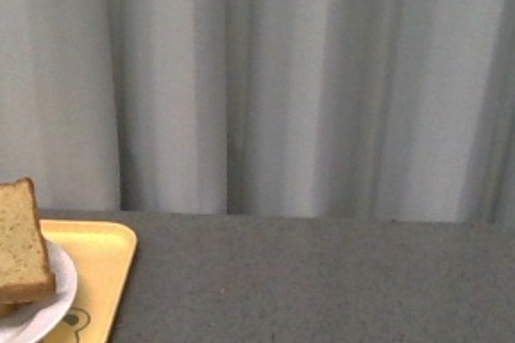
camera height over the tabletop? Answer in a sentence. It's 13.7 in up.
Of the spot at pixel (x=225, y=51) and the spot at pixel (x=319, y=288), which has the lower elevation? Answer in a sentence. It's the spot at pixel (x=319, y=288).
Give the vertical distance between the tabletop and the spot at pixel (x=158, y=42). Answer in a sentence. Its height is 6.8 in.
